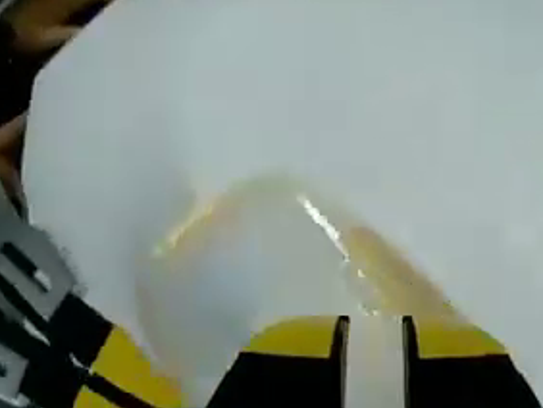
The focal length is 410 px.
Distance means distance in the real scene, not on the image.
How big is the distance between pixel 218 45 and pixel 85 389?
337 millimetres

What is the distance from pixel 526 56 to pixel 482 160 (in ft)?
0.285

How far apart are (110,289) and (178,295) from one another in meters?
0.079

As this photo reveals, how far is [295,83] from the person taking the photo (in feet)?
1.022

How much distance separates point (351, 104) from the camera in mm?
277

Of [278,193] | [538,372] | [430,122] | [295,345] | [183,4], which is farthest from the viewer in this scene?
[183,4]

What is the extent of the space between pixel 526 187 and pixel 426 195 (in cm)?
5.9

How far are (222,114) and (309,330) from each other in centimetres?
25.9

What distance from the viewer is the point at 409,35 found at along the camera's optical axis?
276 mm

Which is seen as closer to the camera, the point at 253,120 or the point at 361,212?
the point at 361,212

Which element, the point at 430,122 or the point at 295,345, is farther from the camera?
the point at 430,122

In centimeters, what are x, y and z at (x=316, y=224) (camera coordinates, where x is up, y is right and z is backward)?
(-1.3, 2.8, -25.4)

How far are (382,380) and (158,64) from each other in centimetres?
38.3

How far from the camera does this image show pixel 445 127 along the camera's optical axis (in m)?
0.234

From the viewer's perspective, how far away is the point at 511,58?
226 millimetres

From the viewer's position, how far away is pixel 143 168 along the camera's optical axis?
0.362m

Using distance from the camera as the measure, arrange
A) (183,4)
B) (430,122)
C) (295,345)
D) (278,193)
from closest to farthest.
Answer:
1. (295,345)
2. (430,122)
3. (278,193)
4. (183,4)

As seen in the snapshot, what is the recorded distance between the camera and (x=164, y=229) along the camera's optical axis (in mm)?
319

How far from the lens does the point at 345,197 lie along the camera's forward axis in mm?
251

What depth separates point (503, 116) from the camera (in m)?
0.216

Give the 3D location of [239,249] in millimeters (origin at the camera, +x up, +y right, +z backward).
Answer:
(-31, -22, -277)

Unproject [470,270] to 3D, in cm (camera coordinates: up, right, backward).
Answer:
(-3.9, 10.4, -19.8)
